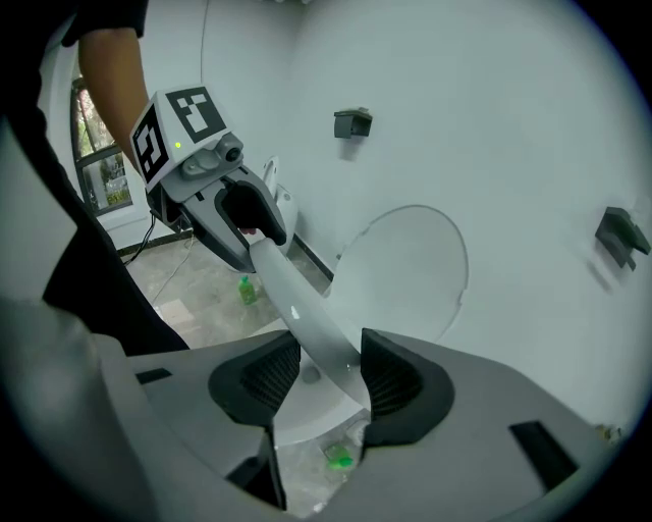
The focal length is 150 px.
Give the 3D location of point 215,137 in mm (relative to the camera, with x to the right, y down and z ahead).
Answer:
(-112, -119, 109)

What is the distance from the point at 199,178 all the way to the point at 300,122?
1301mm

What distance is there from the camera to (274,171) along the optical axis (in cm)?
86.2

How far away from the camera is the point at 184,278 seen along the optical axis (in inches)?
37.82

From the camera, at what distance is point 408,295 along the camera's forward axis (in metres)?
0.359

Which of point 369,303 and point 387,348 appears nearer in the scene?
point 387,348

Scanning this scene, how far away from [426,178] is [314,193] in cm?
78.6

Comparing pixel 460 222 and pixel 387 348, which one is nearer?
pixel 387 348

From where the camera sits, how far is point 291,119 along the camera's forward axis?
3.384ft

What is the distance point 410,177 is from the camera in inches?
21.73

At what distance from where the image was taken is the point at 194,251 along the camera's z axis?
3.950 ft

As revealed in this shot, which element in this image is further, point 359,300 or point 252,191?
point 359,300

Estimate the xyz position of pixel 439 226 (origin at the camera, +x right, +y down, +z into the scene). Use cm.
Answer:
(24.2, -6.6, 29.0)

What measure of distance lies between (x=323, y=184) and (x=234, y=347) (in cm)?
107.6

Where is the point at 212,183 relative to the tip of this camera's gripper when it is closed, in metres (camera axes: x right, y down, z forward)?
(-0.109, -0.128, 0.018)

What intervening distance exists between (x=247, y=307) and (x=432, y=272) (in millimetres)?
1019

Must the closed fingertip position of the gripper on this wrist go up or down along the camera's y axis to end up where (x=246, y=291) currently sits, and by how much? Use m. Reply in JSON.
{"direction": "down", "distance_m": 0.151}

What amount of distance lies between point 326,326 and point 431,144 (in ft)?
2.281

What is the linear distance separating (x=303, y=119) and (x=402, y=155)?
34.71 inches

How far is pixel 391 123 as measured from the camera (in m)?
0.519

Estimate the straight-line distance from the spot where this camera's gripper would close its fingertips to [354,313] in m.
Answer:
0.412

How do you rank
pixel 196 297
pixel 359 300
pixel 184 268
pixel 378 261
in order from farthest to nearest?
1. pixel 184 268
2. pixel 196 297
3. pixel 359 300
4. pixel 378 261

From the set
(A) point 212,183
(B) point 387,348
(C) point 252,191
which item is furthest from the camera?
(C) point 252,191

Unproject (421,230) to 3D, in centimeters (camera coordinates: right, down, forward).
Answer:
(21.3, -6.1, 32.1)

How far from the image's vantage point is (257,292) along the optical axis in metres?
0.978

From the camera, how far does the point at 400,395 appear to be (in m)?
0.056

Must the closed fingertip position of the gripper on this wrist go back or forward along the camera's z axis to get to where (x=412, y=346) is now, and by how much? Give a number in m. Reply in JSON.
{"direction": "back", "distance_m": 0.037}
